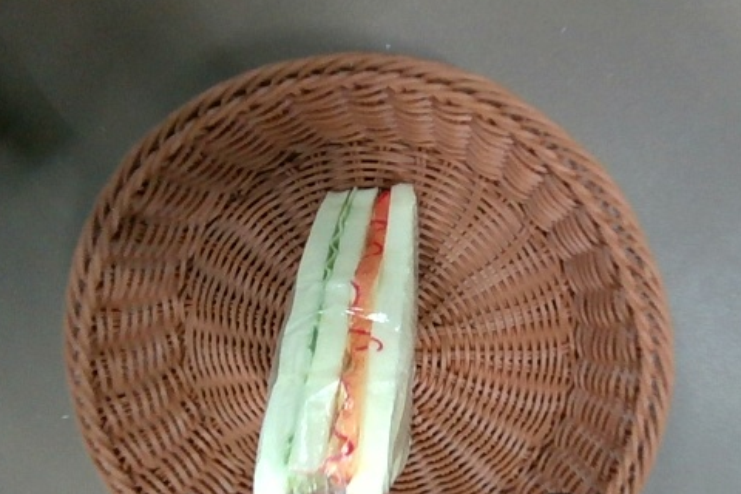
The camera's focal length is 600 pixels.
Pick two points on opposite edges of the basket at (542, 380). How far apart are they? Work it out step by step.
Actual size ≈ 29.0 cm
Edges: (67, 341), (670, 341)
Apparent size = 670 - 67 = 603 px
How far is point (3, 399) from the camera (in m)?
0.36
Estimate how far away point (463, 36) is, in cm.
31.2
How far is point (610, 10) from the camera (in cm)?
30.7
